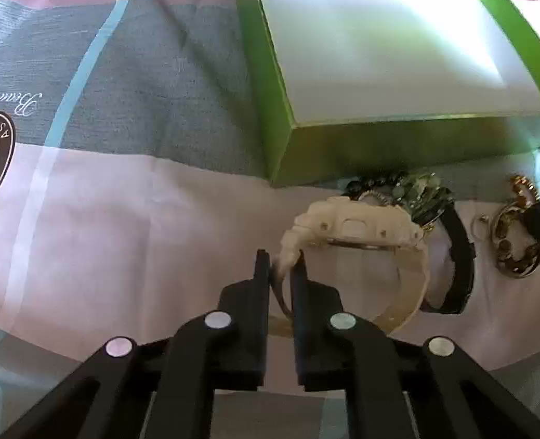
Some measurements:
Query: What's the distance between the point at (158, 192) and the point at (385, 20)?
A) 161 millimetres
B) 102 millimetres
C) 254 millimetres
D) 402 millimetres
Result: C) 254 millimetres
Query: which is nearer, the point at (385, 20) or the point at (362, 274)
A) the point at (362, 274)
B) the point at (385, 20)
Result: A) the point at (362, 274)
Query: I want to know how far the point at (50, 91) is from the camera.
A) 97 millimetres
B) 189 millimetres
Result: B) 189 millimetres
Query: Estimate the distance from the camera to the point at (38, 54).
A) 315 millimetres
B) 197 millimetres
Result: B) 197 millimetres
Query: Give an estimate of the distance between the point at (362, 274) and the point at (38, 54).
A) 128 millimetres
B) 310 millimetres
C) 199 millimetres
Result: B) 310 millimetres
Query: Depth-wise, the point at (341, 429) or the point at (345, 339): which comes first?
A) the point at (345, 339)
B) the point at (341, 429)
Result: A) the point at (345, 339)
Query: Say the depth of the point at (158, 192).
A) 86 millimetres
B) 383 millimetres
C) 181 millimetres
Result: C) 181 millimetres
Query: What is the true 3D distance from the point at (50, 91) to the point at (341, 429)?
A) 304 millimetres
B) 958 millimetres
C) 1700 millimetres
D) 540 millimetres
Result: A) 304 millimetres
